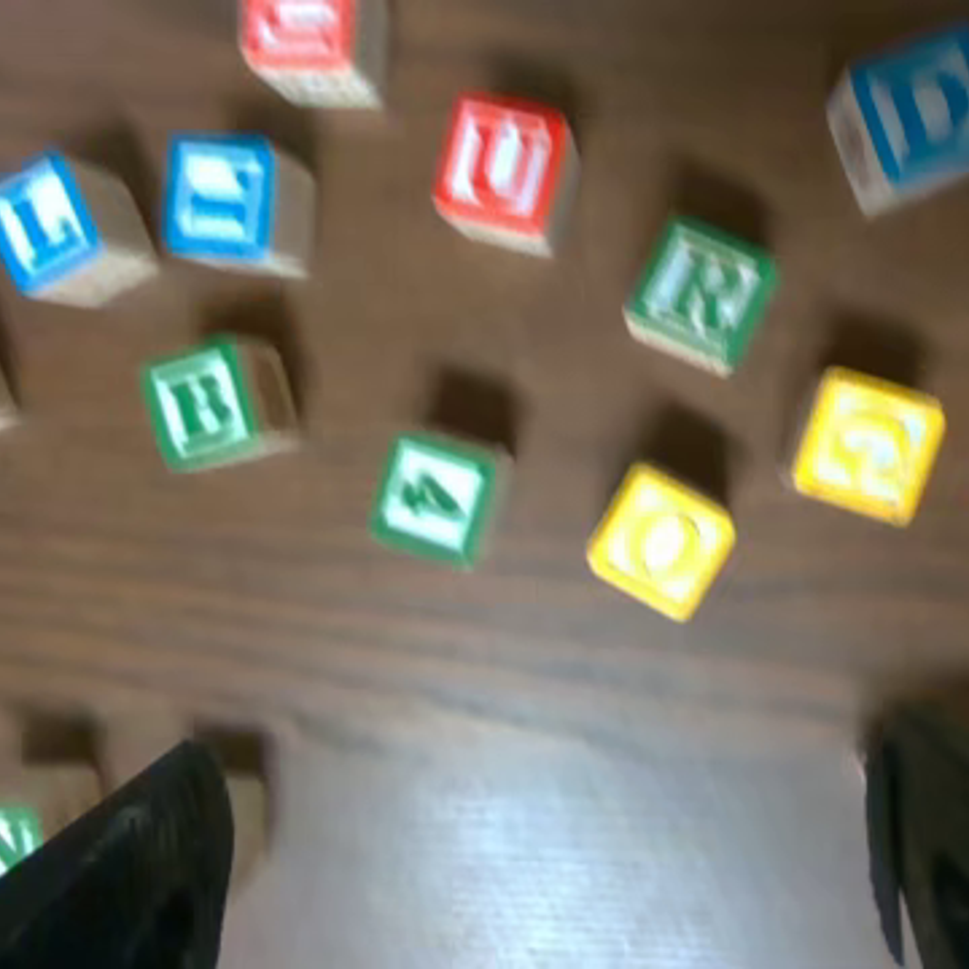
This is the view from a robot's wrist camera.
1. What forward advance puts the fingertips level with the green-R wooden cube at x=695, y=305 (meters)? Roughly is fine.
About 0.15 m, forward only.
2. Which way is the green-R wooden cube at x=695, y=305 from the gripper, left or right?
My answer: right.
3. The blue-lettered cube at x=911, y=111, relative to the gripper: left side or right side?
I'd say right.
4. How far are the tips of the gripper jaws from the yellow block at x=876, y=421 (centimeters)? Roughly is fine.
Close to 16 cm.
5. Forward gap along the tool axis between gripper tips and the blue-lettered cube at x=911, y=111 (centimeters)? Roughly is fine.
About 16 cm.
